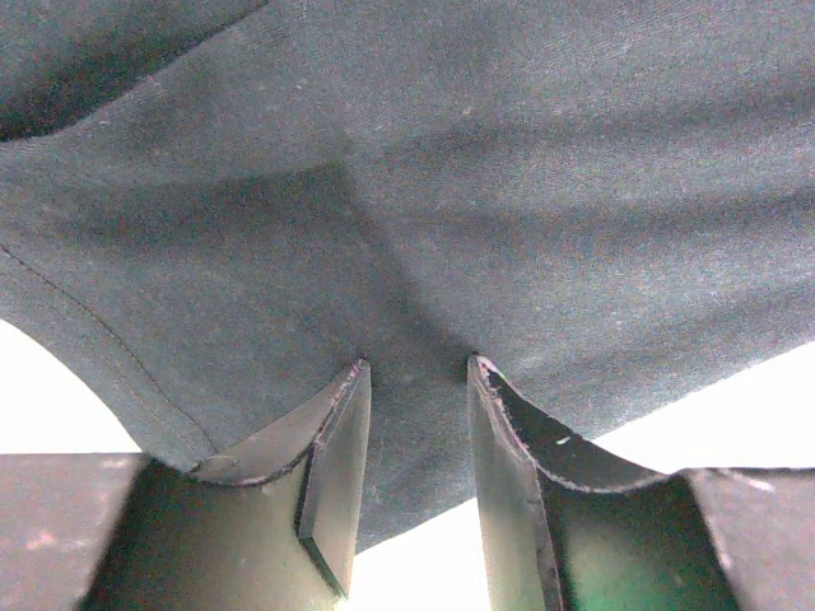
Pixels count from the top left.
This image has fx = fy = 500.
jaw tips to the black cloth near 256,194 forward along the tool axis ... 2 centimetres
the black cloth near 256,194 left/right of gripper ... left
